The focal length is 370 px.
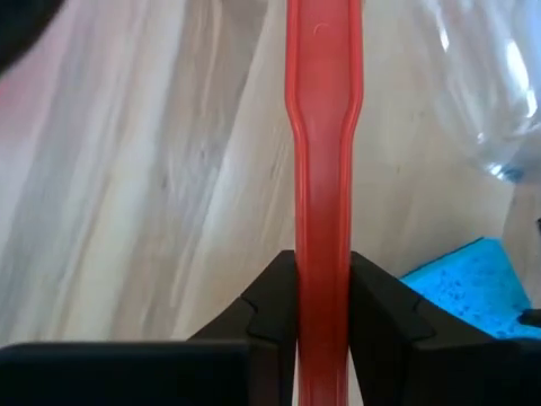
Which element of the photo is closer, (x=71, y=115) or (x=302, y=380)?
(x=302, y=380)

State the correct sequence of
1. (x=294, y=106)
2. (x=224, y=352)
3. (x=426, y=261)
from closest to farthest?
1. (x=224, y=352)
2. (x=294, y=106)
3. (x=426, y=261)

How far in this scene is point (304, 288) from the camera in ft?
0.28

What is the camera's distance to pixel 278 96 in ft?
0.56

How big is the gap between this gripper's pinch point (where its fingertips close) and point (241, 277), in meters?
0.07

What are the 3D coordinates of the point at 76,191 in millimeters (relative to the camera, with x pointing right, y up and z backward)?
(-91, 6, -174)

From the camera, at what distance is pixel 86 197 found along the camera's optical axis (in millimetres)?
174

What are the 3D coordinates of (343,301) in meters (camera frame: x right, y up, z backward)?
(0.017, -0.023, -0.085)

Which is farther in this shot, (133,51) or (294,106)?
(133,51)

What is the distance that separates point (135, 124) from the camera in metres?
0.17

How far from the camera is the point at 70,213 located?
174 mm

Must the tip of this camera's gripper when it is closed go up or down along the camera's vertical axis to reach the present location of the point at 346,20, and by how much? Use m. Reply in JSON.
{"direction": "up", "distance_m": 0.062}

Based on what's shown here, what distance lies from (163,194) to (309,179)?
10.4 centimetres

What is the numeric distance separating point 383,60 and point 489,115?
55 mm

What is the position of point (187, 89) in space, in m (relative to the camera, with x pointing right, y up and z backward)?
(-0.039, 0.053, -0.173)

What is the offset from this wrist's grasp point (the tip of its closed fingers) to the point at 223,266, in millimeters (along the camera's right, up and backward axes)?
(-36, -9, -59)

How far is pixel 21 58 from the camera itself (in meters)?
0.18

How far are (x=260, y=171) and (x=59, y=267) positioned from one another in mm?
104

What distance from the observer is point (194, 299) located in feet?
0.55

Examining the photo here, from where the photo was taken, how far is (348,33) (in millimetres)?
84

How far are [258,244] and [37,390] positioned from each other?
5.14 inches

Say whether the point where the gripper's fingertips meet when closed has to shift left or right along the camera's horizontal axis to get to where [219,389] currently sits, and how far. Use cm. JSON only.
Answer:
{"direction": "left", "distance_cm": 2.0}

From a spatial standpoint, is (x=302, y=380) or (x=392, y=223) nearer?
(x=302, y=380)

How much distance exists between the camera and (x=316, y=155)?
0.09 meters

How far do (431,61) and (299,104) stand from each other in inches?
4.49

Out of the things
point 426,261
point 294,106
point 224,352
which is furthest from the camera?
point 426,261

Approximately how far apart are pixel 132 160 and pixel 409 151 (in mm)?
128
